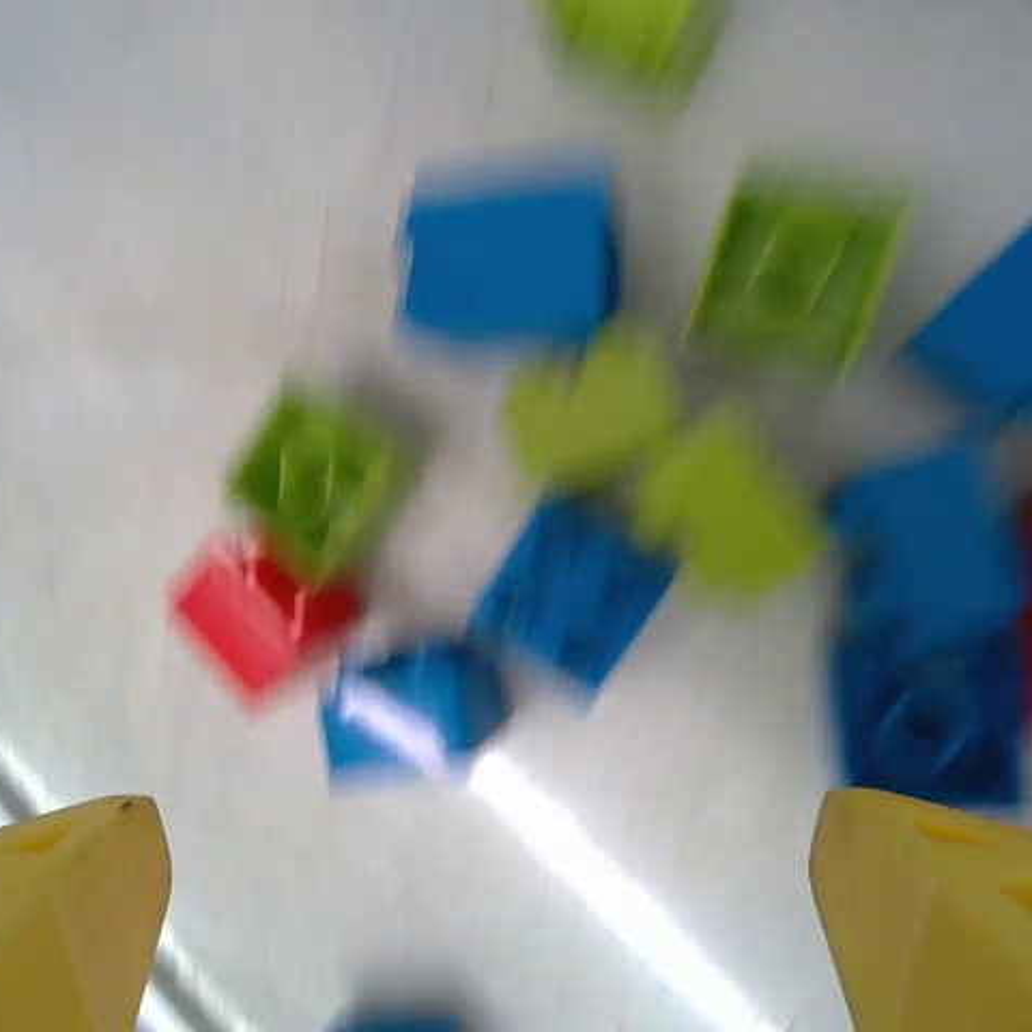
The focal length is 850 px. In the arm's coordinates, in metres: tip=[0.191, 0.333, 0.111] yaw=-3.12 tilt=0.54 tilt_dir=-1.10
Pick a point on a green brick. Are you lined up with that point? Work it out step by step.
Green brick: pixel (319, 478)
Spot straight below the gripper: (587, 698)
Error right in the picture ~ -0.059 m
Error up in the picture ~ 0.047 m
Picture right, in the arm's axes = (cos(yaw), sin(yaw)) = (cos(-3.12), sin(-3.12)) = (-1.000, -0.022)
Picture up, in the arm's axes = (-sin(yaw), cos(yaw)) = (0.022, -1.000)
Move = error right * picture right + error up * picture up = -0.059 * (-1.000, -0.022) + 0.047 * (0.022, -1.000) = (0.060, -0.046) m
Target = tip + move = (0.191, 0.333) + (0.060, -0.046) = (0.251, 0.287) m
Distance to move = sqrt(0.060**2 + (-0.046)**2) = 0.076 m
Lined up (within 0.02 m)? 0.076 >= 0.02, so no
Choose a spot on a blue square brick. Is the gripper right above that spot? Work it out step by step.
Blue square brick: pixel (1002, 345)
Spot straight below the gripper: (587, 698)
Error right in the picture ~ 0.072 m
Error up in the picture ~ 0.063 m
Picture right, in the arm's axes = (cos(yaw), sin(yaw)) = (cos(-3.12), sin(-3.12)) = (-1.000, -0.022)
Picture up, in the arm's axes = (-sin(yaw), cos(yaw)) = (0.022, -1.000)
Move = error right * picture right + error up * picture up = 0.072 * (-1.000, -0.022) + 0.063 * (0.022, -1.000) = (-0.071, -0.065) m
Target = tip + move = (0.191, 0.333) + (-0.071, -0.065) = (0.120, 0.268) m
Distance to move = sqrt((-0.071)**2 + (-0.065)**2) = 0.096 m
Lined up (within 0.02 m)? 0.096 >= 0.02, so no
